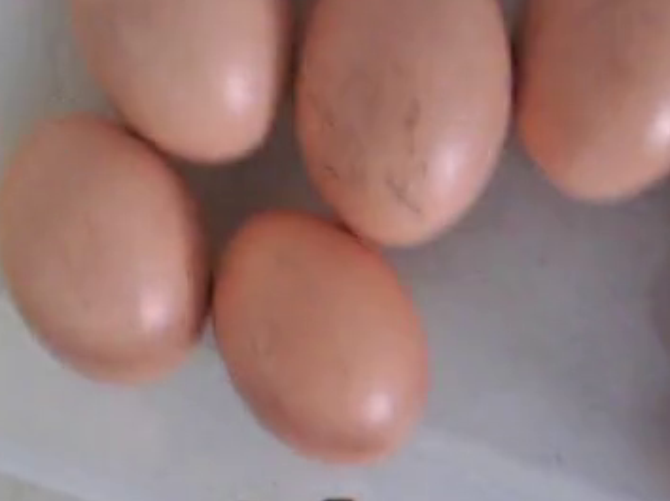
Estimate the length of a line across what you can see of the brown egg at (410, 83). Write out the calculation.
Actual size ≈ 4.0 cm
Opposite edges: (298, 83), (510, 83)
Size in pixels = 510 − 298 = 212 px
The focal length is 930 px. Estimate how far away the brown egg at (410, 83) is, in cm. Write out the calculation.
Depth = focal length × actual size / size in pixels = 930 × 4.0 / 212 = 17.5 cm
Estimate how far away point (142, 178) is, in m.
0.18
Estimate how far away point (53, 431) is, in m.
0.24
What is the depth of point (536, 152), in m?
0.19
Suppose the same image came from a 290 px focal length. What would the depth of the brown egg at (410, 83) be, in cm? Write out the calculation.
Depth = focal length × actual size / size in pixels = 290 × 4.0 / 212 = 5.5 cm
